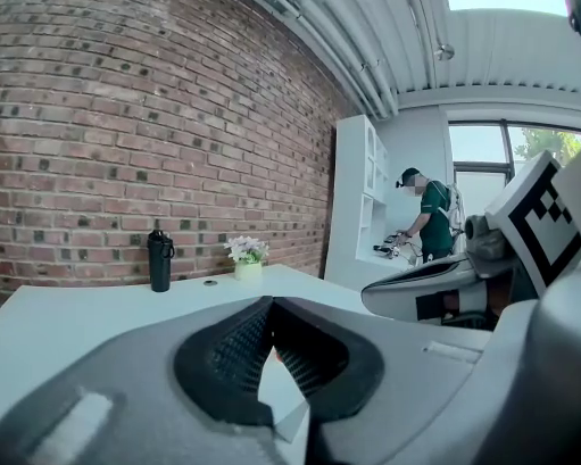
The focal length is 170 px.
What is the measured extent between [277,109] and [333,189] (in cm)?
84.5

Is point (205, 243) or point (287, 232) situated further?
point (287, 232)

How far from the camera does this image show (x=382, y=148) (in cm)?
168.8

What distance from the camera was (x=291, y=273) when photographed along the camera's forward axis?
894 mm

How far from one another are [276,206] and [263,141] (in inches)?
14.69

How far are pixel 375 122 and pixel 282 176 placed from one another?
84.39 inches

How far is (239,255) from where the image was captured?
2.177 feet

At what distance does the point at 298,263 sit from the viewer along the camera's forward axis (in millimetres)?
1241

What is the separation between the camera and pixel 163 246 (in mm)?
462

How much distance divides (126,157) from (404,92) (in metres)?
3.09

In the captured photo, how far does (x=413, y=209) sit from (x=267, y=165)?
199.2cm

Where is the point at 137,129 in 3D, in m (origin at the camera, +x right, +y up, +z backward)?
(-0.526, 0.354, -0.389)

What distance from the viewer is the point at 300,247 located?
4.044ft

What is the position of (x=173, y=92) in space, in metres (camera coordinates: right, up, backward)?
(-0.443, 0.543, -0.443)

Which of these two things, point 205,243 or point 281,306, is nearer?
point 281,306

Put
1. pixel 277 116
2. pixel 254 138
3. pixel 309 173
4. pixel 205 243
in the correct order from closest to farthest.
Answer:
pixel 205 243 → pixel 254 138 → pixel 277 116 → pixel 309 173

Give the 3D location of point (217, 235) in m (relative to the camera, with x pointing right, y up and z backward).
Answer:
(-0.325, -0.019, -0.725)

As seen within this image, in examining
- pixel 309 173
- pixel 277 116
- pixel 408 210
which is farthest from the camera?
pixel 408 210

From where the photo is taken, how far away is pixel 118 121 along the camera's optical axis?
333mm

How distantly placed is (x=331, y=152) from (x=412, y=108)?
173.0cm

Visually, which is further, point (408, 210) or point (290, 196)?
point (408, 210)

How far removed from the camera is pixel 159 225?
527mm

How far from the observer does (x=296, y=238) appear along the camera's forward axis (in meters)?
1.17
